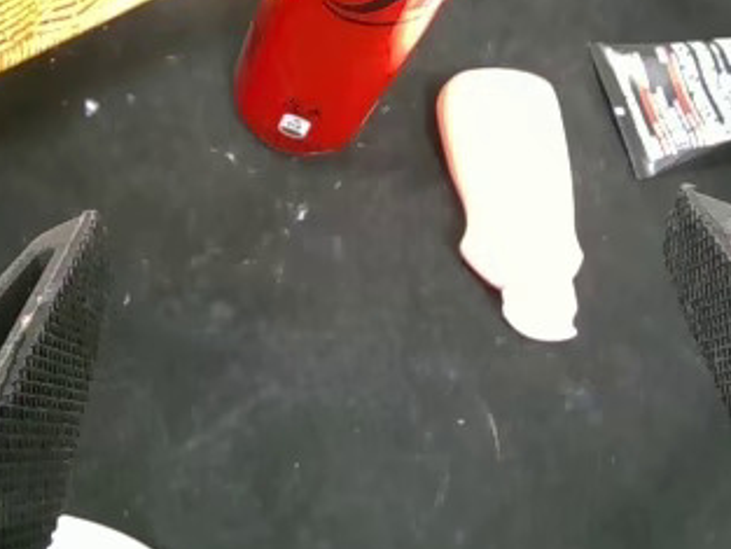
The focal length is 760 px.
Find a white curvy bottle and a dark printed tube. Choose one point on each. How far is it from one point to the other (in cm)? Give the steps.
White curvy bottle: pixel (498, 103), depth: about 31.8 cm
Dark printed tube: pixel (701, 92), depth: about 37.2 cm
Gap in the image plane: about 11.4 cm
Depth gap = 37.2 - 31.8 = 5.4 cm
Straight-line distance = sqrt(gap in the image plane^2 + depth gap^2) = sqrt(11.4^2 + 5.4^2) = 12.6 cm
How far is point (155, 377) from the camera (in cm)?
25.7
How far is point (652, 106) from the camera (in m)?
0.370
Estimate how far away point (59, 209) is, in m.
0.268
